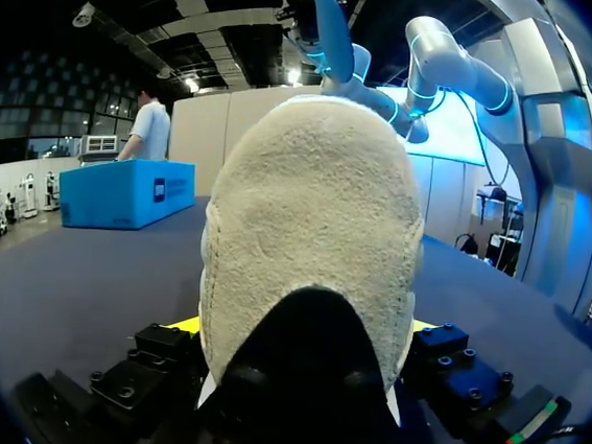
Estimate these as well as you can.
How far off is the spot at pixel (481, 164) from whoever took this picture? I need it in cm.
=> 131.9cm
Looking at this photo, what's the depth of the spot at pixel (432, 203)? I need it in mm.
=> 2188mm
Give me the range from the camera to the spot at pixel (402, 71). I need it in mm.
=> 3821mm
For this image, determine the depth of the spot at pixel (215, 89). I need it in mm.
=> 4962mm
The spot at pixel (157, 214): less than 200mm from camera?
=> No
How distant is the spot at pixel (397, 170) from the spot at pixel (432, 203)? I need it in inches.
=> 103.7in
